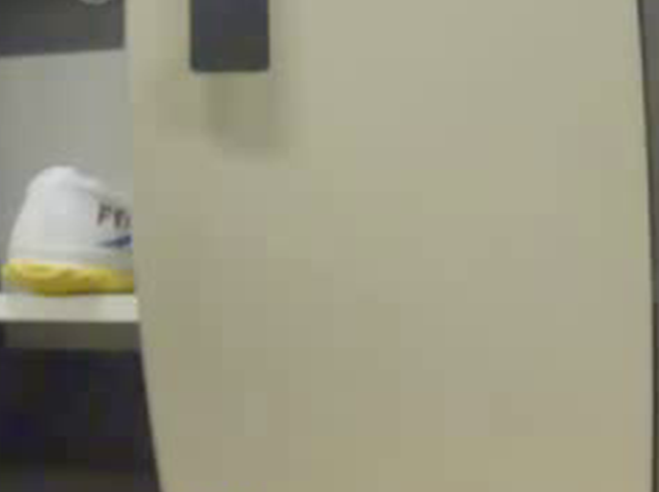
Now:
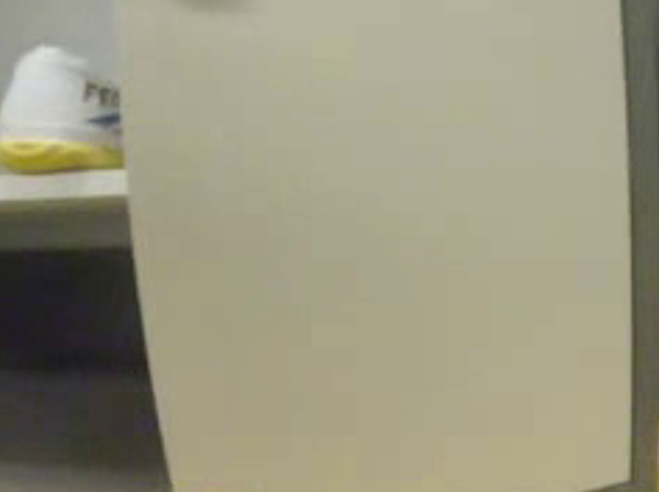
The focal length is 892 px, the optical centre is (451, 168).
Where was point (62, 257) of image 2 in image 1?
[72, 357]
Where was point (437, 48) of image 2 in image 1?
[460, 175]
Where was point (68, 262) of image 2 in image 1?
[78, 361]
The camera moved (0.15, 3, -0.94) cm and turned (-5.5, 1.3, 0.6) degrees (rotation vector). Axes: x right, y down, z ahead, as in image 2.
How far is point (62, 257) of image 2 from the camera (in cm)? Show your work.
In image 1: (72, 357)
Lens distortion: too large to triangulate
Depth ≈ 71.1 cm
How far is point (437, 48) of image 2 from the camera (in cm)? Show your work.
In image 1: (460, 175)
Lens distortion: too large to triangulate
Depth ≈ 44.1 cm
